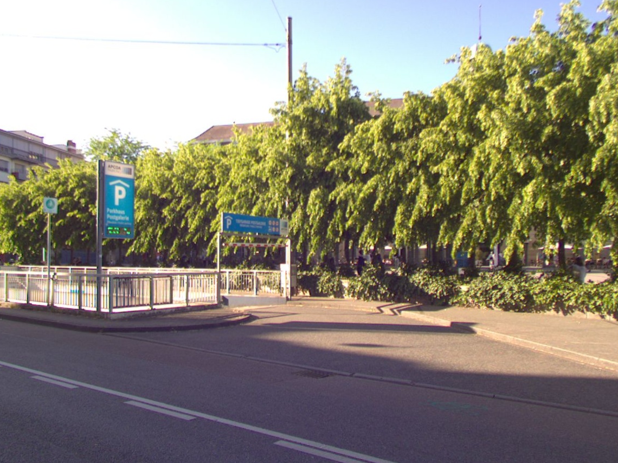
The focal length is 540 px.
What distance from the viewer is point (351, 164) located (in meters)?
19.0

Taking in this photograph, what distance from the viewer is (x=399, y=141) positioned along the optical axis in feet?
58.6

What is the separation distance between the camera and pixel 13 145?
230ft

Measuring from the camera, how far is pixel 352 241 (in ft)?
76.1

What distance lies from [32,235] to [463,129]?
90.6 feet

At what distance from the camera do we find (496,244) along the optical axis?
616 inches

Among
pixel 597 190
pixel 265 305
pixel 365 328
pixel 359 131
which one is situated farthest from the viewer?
pixel 265 305

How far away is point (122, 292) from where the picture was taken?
43.1 ft

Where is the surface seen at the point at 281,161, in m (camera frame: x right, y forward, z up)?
(-1.06, 19.97, 2.49)

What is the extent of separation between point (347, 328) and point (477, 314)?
4.11 metres

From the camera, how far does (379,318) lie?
46.8 ft

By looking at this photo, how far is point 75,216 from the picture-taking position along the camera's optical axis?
102 feet

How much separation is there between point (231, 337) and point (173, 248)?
18.8 metres

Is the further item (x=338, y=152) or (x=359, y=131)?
(x=338, y=152)

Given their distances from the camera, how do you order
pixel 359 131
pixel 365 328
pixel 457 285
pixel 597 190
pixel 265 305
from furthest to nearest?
1. pixel 265 305
2. pixel 359 131
3. pixel 457 285
4. pixel 597 190
5. pixel 365 328

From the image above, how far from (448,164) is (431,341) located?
257 inches

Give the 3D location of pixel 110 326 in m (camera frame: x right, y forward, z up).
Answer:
(-4.52, 11.85, -2.12)

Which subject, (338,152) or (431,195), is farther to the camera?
(338,152)

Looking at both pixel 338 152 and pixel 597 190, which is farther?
pixel 338 152

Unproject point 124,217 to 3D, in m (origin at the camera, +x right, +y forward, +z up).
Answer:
(-4.97, 14.14, 0.36)

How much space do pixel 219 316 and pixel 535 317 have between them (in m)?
7.75

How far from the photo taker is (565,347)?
952 centimetres

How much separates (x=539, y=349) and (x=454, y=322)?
2.93m
